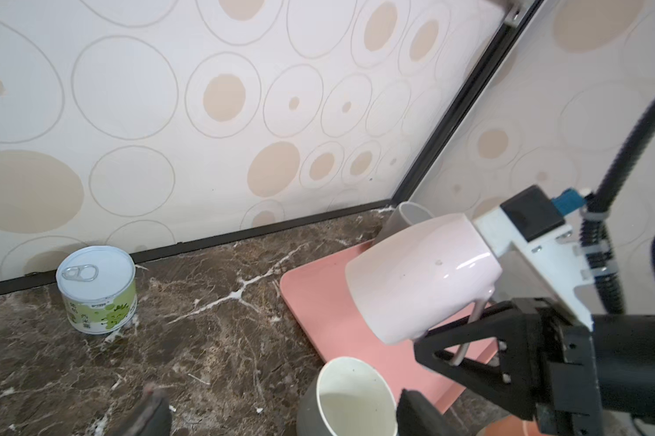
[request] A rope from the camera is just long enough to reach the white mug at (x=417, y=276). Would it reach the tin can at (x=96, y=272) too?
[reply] no
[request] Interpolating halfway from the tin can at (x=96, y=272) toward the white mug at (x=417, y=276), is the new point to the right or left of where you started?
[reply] right
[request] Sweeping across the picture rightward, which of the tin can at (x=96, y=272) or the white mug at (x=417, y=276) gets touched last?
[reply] the white mug
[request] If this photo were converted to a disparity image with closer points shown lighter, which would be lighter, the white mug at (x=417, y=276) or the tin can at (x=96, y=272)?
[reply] the white mug
